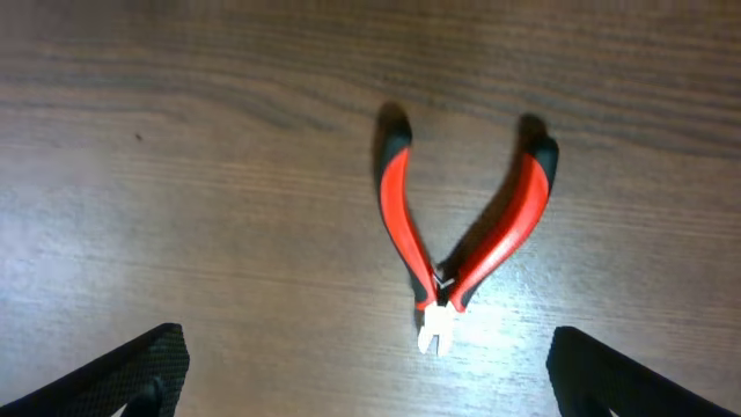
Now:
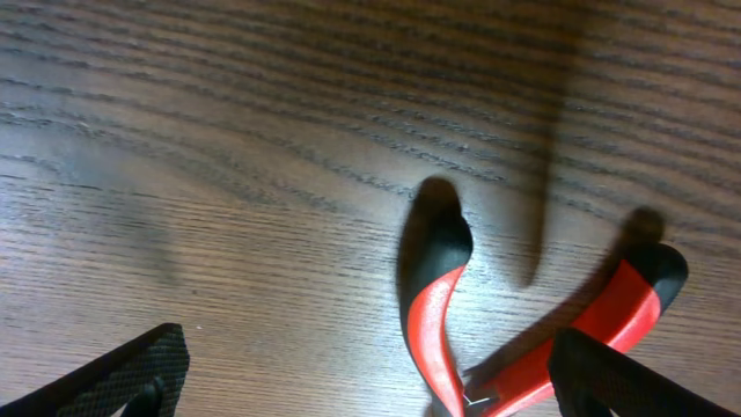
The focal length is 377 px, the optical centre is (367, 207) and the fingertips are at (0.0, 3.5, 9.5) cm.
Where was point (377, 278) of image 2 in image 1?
[360, 181]
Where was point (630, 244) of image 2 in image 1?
[526, 142]
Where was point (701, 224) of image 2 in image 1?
[570, 123]
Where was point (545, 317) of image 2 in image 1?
[485, 210]
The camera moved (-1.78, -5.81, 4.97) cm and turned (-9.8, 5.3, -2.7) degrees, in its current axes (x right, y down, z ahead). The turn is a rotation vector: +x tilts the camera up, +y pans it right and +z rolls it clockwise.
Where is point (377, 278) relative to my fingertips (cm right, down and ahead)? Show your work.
Match in image 1: (360, 181)
Lens distortion: small
Without the rotation = (360, 181) rotated by (9.8, -5.3, 2.7) degrees = (327, 113)
Disparity in y = 113 − 278 = -165 px
Pixels from centre = 113 − 207 = -94 px
Depth = (focal length × move down − pixels from centre × move ahead) ÷ disparity = (377 × (-5.81) − (-94) × 4.97) ÷ (-165) = (-2190.37 − (-467.18)) ÷ (-165) = -1723.19 ÷ (-165) = 10.4 cm
Right of the camera = (x − centre x) × depth ÷ focal length = (377 − 367) × 10.4 ÷ 377 = 0.3 cm
Down from the camera = (y − centre y) × depth ÷ focal length = (278 − 207) × 10.4 ÷ 377 = 2.0 cm
Offset = (right, down, depth) − fingertips = (0.3, 2.0, 10.4) − (0.0, 3.5, 9.5) = (0.3, -1.5, 0.9) cm
Would closing now pinch that exact spot? maybe
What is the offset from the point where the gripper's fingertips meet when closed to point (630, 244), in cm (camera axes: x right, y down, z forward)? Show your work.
Match in image 1: (526, 142)
Lens distortion: small
Without the rotation = (526, 142) rotated by (9.8, -5.3, 2.7) degrees = (497, 83)
Disparity in y = 83 − 244 = -161 px
Pixels from centre = 83 − 207 = -124 px
Depth = (focal length × move down − pixels from centre × move ahead) ÷ disparity = (377 × (-5.81) − (-124) × 4.97) ÷ (-161) = (-2190.37 − (-616.28)) ÷ (-161) = -1574.09 ÷ (-161) = 9.8 cm
Right of the camera = (x − centre x) × depth ÷ focal length = (630 − 367) × 9.8 ÷ 377 = 6.8 cm
Down from the camera = (y − centre y) × depth ÷ focal length = (244 − 207) × 9.8 ÷ 377 = 1.0 cm
Offset = (right, down, depth) − fingertips = (6.8, 1.0, 9.8) − (0.0, 3.5, 9.5) = (6.8, -2.5, 0.3) cm
Would closing now pinch that exact spot? no
